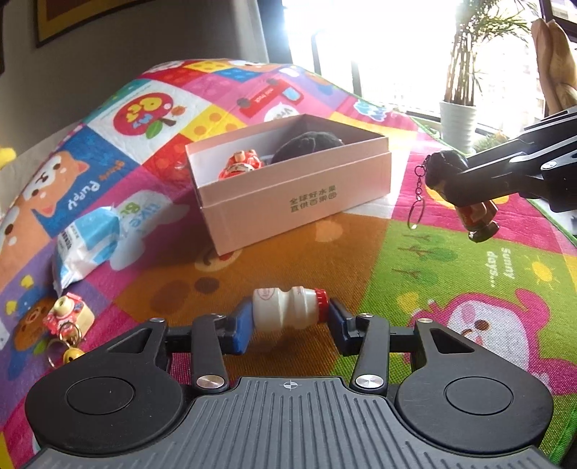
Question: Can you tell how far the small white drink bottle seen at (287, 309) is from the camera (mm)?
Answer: 139

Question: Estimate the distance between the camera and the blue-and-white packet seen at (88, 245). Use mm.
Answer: 241

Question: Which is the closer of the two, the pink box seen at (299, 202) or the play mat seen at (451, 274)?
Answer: play mat

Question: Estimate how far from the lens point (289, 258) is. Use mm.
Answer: 225

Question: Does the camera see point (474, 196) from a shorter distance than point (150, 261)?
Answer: Yes

